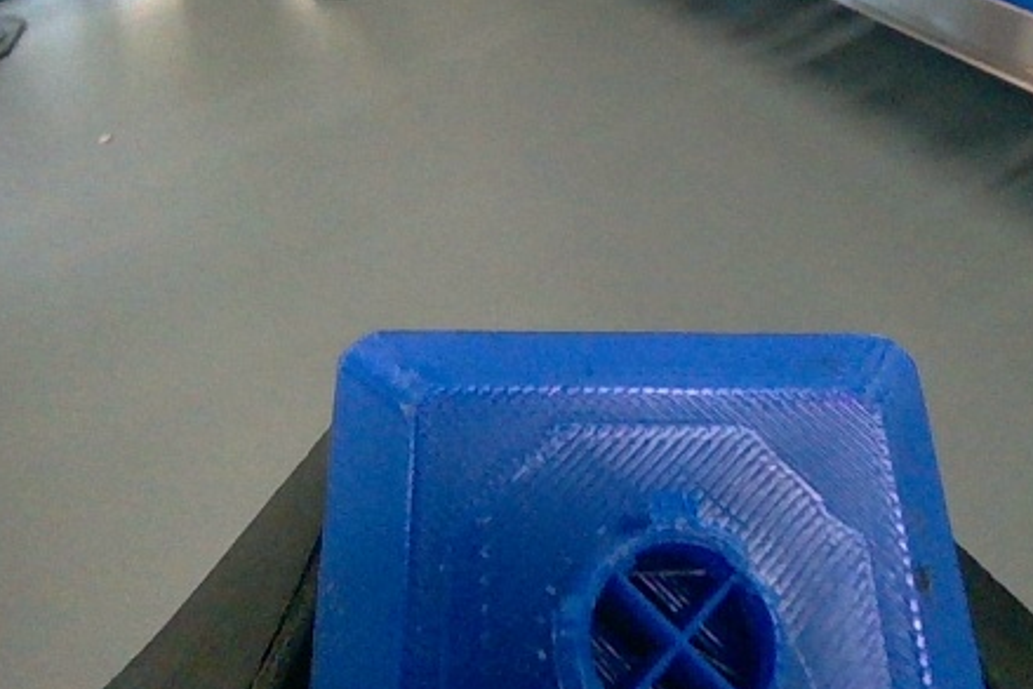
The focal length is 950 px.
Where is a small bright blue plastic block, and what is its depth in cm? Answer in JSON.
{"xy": [650, 549], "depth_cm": 6.3}
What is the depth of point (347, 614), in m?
0.067
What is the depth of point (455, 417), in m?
0.070
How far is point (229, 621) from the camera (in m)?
0.065
